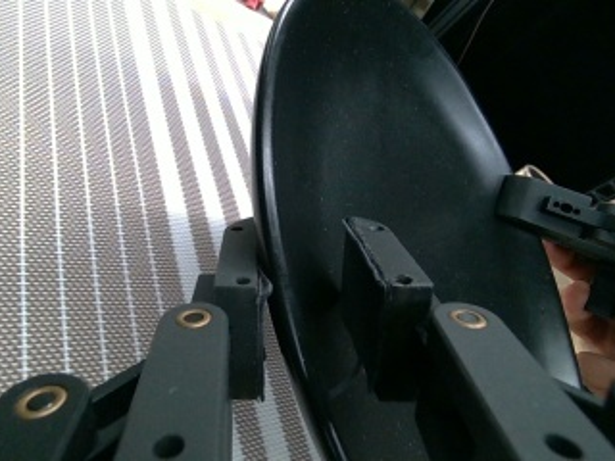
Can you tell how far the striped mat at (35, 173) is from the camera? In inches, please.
About 6.4 in from the camera.

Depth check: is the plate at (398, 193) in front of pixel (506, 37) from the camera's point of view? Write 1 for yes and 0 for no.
1

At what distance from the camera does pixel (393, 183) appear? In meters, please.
Maybe 0.183 m.

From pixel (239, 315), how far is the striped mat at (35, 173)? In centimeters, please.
Just about 13.9 cm.

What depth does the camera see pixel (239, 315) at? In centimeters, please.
I'd say 7.4 cm.

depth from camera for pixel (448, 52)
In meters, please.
It's about 1.519 m away.

